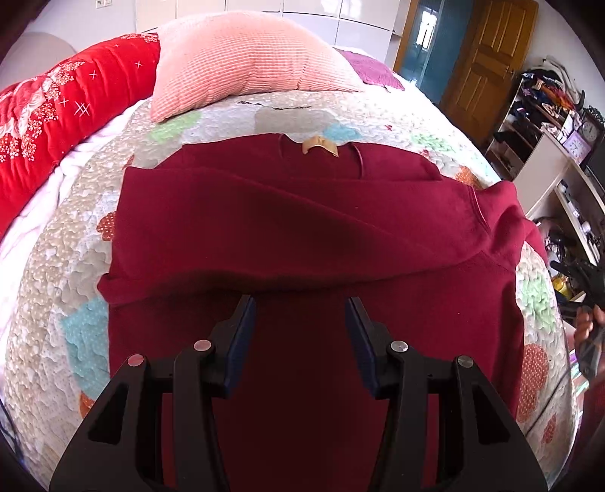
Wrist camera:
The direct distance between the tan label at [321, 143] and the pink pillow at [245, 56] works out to 213 mm.
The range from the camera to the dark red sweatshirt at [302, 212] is 160 mm.
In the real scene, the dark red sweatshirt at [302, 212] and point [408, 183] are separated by 131 mm, point to point.
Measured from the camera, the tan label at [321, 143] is 246 mm away.
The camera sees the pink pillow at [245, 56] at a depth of 268 mm.
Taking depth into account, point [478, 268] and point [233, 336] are 225 mm apart.
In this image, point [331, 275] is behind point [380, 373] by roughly 85 mm.
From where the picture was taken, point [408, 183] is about 217 mm away.
